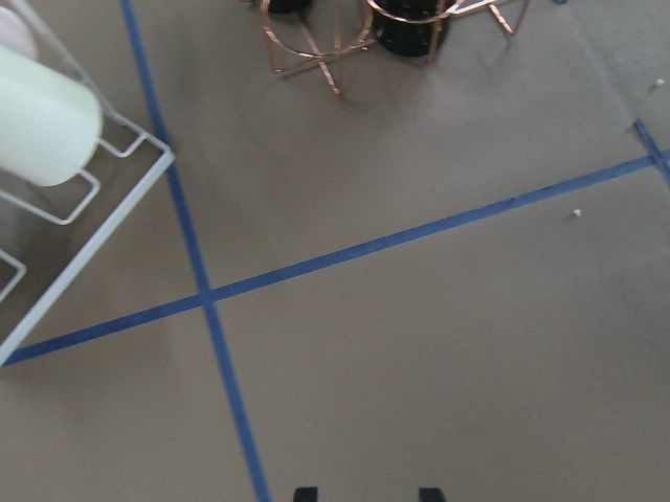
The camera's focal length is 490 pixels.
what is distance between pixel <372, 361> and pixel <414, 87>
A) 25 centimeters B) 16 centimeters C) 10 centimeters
A
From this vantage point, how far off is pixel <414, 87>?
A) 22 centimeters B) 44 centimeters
B
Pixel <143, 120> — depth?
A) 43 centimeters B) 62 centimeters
A
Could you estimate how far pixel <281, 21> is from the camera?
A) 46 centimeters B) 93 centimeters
A
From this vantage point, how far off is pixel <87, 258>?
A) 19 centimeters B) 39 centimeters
B
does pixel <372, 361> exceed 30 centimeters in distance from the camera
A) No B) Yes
B
